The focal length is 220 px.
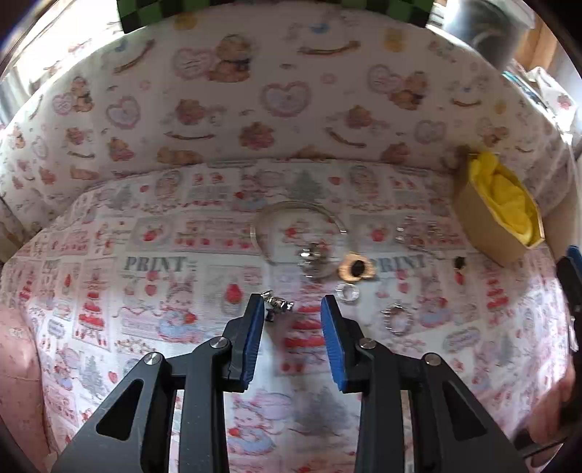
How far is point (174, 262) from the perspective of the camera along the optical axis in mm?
138

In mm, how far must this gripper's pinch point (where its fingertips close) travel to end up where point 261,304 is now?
26

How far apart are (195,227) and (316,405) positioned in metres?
0.143

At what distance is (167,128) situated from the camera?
143 millimetres

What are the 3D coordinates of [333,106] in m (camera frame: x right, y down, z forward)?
(0.033, -0.102, 0.143)

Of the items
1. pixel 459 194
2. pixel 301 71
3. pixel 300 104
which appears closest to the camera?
pixel 301 71

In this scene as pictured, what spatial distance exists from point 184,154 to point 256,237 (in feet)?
0.343

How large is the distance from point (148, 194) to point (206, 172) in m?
0.057

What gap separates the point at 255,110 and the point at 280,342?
6.26 inches

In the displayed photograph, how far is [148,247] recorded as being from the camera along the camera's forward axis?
0.142 m

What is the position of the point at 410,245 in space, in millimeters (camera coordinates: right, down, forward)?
(93, 2, 156)

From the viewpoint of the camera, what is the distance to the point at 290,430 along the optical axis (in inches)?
3.72

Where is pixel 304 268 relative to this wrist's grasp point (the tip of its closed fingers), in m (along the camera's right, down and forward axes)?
(0.010, -0.018, 0.014)

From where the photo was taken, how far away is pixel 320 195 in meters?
0.172

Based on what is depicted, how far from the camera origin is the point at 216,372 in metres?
0.062

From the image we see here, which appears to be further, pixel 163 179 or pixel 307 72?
pixel 163 179

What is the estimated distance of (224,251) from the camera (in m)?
0.145

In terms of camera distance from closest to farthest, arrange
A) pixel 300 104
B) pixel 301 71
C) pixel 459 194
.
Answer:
pixel 301 71 < pixel 300 104 < pixel 459 194

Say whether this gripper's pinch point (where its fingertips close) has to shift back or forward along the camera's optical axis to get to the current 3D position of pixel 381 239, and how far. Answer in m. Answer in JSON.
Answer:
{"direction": "forward", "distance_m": 0.027}

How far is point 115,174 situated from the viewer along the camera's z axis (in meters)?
0.172

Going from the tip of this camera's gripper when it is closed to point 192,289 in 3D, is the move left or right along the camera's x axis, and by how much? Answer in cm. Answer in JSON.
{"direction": "left", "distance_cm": 6.1}

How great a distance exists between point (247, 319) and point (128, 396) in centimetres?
6.1

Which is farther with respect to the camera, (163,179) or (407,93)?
(163,179)

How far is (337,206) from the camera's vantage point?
16.9cm

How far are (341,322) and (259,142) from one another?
151 millimetres

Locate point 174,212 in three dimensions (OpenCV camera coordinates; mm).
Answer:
(-90, -24, 157)
